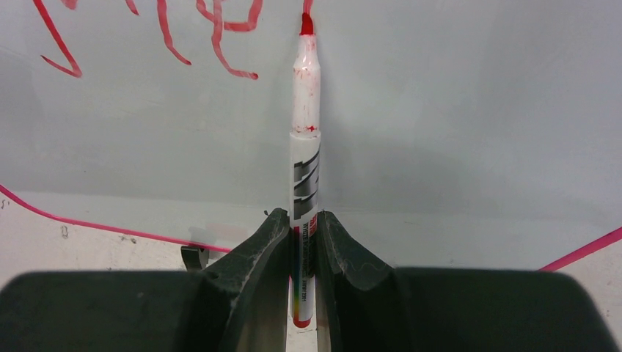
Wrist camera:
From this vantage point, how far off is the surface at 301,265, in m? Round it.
Roughly 0.12 meters from the viewpoint.

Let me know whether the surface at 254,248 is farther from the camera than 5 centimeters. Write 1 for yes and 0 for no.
1

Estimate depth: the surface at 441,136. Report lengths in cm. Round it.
Its depth is about 10 centimeters.

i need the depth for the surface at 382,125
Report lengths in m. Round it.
Close to 0.10 meters.

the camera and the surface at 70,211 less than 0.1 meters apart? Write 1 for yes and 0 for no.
0

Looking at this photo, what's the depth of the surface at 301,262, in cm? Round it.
I'd estimate 12 centimeters.

